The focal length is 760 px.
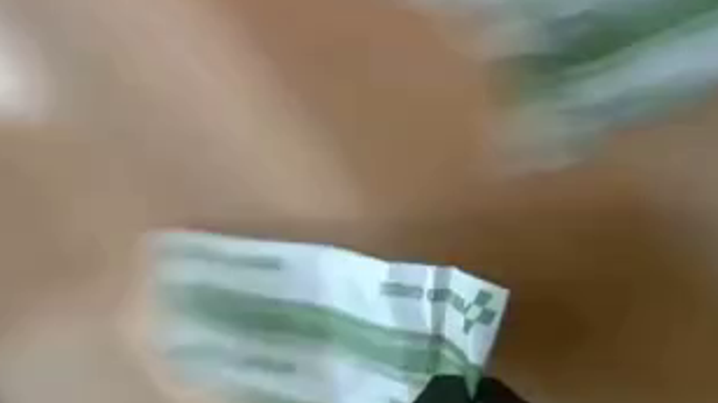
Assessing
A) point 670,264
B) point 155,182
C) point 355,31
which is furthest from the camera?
point 155,182

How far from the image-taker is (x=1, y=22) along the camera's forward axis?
0.18 m

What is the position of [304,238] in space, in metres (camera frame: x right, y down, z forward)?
(-0.010, 0.007, 0.145)

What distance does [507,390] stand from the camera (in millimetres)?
96

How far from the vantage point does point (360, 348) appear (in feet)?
0.46

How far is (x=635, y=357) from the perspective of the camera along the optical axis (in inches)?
4.49

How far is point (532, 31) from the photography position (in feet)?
0.38

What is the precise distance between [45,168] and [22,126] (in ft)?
0.04

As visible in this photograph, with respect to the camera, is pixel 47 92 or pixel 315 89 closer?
pixel 315 89

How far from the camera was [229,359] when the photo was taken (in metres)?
0.16

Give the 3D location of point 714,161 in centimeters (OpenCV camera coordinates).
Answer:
(5.0, -0.6, 10.4)

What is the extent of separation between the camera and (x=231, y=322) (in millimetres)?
158

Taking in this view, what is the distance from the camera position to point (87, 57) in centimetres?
16.6

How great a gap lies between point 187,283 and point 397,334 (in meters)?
0.05

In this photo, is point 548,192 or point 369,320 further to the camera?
point 369,320

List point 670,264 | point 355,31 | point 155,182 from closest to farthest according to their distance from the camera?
point 670,264, point 355,31, point 155,182

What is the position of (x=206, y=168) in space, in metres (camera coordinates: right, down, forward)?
(-0.030, -0.006, 0.154)

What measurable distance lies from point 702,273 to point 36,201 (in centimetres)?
14.8

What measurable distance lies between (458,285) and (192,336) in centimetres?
6.9

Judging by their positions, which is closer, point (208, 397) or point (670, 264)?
point (670, 264)

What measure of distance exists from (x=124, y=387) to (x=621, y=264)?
4.82 inches

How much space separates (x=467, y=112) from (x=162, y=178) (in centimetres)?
7.0

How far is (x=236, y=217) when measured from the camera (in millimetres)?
152
